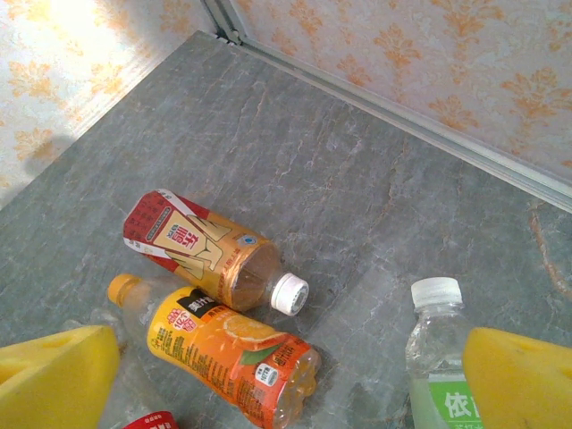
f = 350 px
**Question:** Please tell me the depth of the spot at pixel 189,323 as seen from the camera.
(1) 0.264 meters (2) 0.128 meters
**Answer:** 1

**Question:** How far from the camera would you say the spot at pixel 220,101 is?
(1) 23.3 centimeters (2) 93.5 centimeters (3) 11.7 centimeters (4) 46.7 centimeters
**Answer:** 4

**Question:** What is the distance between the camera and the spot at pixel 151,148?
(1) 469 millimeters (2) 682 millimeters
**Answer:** 1

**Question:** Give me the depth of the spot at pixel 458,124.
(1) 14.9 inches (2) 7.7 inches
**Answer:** 1

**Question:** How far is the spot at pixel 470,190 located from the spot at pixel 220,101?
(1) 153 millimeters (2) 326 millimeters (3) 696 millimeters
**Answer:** 2

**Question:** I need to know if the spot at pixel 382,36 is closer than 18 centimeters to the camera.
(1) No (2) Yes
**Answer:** 1

